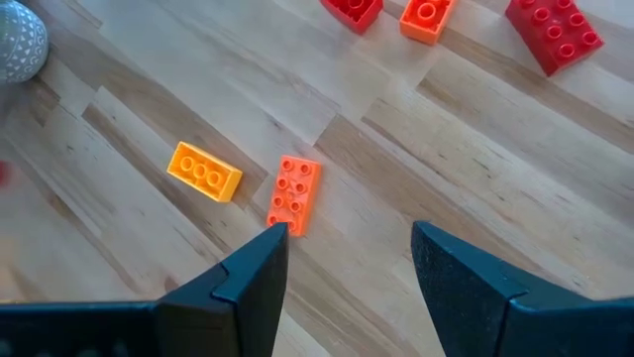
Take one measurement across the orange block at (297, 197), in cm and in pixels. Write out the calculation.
True size ≈ 3.6 cm
Edge pixels: (273, 191), (313, 201)
Apparent size = √((313 − 273)² + (201 − 191)²) = 41 px
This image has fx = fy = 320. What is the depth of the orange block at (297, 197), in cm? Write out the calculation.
Depth = focal length × true size ÷ apparent size = 320 × 3.6 ÷ 41 = 28.1 cm
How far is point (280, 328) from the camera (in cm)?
28.6
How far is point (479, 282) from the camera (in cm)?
6.8
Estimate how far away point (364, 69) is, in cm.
28.7
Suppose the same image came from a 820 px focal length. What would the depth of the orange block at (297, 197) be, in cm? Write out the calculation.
Depth = focal length × true size ÷ apparent size = 820 × 3.6 ÷ 41 = 72.0 cm
